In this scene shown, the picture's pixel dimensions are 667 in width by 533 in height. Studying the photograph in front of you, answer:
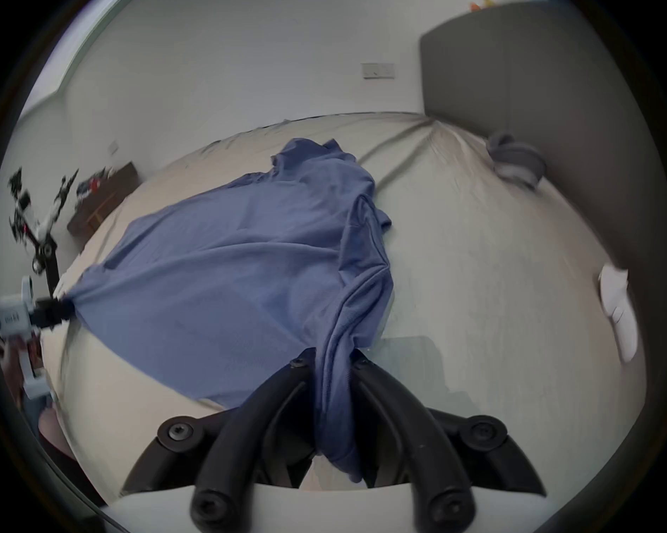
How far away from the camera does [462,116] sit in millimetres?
512

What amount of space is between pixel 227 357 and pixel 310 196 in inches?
8.08

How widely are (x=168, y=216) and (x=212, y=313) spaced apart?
1.057ft

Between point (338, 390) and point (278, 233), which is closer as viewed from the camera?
point (338, 390)

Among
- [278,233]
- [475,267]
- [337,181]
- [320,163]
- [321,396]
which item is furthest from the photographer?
[320,163]

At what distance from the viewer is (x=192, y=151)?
1039mm

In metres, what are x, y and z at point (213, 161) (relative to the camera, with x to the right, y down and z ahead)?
(-0.440, -0.385, 0.587)

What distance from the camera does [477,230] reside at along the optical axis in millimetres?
182

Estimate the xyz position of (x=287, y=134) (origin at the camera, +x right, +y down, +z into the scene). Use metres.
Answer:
(-0.172, -0.501, 0.641)

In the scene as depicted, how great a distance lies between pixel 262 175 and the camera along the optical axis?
1.084 feet

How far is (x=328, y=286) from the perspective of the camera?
15.5 centimetres

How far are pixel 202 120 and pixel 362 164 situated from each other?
132.0 centimetres

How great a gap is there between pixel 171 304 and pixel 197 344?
0.069 meters

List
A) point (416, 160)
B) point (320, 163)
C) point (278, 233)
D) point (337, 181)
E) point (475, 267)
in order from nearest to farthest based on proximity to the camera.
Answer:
1. point (475, 267)
2. point (278, 233)
3. point (337, 181)
4. point (320, 163)
5. point (416, 160)

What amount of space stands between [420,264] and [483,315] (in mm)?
69

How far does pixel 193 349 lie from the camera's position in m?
0.136

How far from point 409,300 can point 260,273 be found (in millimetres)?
129

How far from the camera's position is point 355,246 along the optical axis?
0.549ft

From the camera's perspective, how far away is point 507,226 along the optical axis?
0.591 ft

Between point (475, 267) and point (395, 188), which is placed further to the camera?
point (395, 188)

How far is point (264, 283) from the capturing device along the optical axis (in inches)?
6.61

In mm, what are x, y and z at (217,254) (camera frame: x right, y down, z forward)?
(-125, -13, 193)

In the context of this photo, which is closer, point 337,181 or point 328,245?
point 328,245
